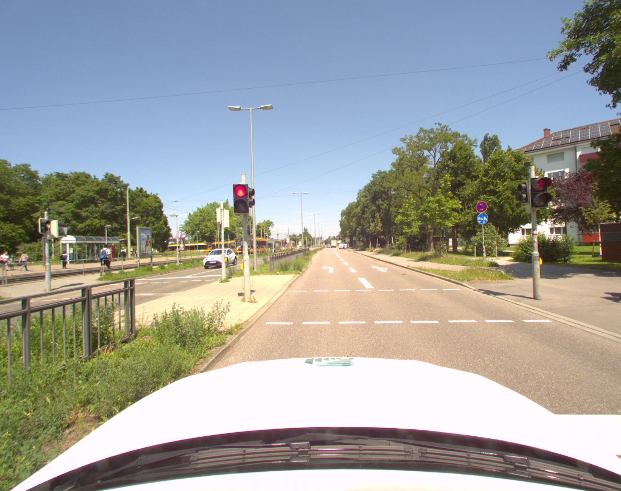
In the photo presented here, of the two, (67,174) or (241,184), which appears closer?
(241,184)

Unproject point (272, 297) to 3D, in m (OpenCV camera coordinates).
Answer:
(-1.04, 1.46, 8.62)

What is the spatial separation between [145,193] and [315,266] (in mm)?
69815

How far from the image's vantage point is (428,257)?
71.9 ft

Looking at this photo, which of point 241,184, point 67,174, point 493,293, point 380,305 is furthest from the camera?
point 67,174

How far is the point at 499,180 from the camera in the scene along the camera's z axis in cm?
2763

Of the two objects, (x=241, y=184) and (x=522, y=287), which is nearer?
(x=241, y=184)

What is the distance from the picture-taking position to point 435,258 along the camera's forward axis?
20617 millimetres

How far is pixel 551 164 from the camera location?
42.2 m

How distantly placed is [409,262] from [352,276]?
9041 millimetres

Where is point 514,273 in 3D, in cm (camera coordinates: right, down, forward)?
(840, 113, 1201)

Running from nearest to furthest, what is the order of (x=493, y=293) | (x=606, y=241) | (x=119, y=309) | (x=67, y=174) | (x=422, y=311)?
1. (x=119, y=309)
2. (x=422, y=311)
3. (x=493, y=293)
4. (x=606, y=241)
5. (x=67, y=174)

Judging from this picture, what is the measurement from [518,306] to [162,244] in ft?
251

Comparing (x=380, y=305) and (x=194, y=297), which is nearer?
(x=380, y=305)

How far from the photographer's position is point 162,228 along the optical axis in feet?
229

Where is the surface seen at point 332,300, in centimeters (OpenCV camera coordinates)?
(61, 146, 822)

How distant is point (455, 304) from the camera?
285 inches

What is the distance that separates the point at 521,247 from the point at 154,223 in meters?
67.3

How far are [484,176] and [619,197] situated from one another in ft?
61.4

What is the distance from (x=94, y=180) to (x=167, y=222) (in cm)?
2665

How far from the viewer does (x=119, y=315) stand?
4.41 metres

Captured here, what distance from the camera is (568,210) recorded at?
2931 centimetres

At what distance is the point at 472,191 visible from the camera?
3230 cm
